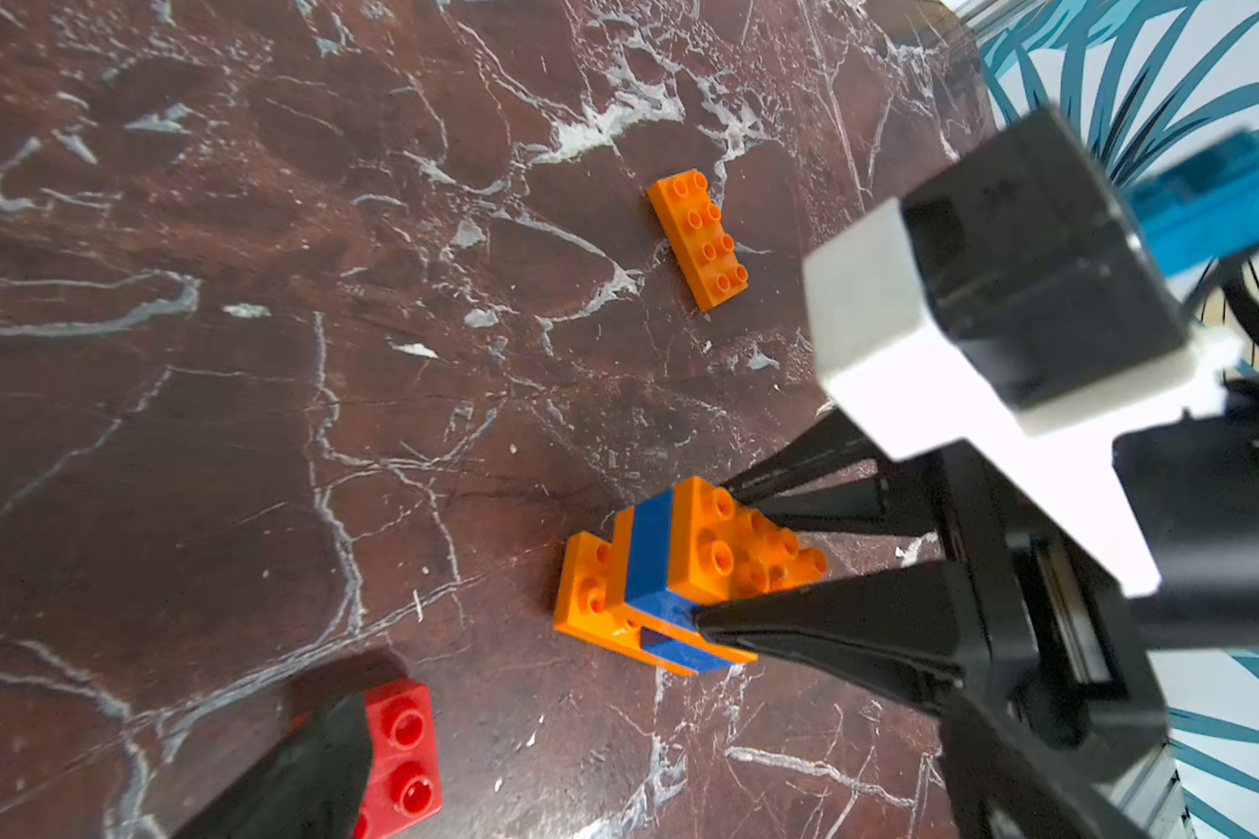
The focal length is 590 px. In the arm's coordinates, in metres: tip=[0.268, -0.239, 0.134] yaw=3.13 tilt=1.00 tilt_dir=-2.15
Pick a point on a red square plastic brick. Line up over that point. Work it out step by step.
Red square plastic brick: pixel (405, 789)
Going straight down, the gripper lands at: (401, 657)
Gap right in the picture ≈ -0.003 m
Gap up in the picture ≈ -0.028 m
Picture right, in the arm's axes = (cos(yaw), sin(yaw)) = (cos(3.13), sin(3.13)) = (-1.000, 0.012)
Picture up, in the arm's axes = (-sin(yaw), cos(yaw)) = (-0.012, -1.000)
Move = gap right × picture right + gap up × picture up = -0.003 × (-1.000, 0.012) + (-0.028) × (-0.012, -1.000) = (0.003, 0.028) m
Goal = tip + move = (0.268, -0.239) + (0.003, 0.028) = (0.271, -0.211) m
Distance to move = √(0.003² + 0.028²) = 0.028 m
Lined up to begin with (within 0.02 m)? 0.028 ≥ 0.02, so no
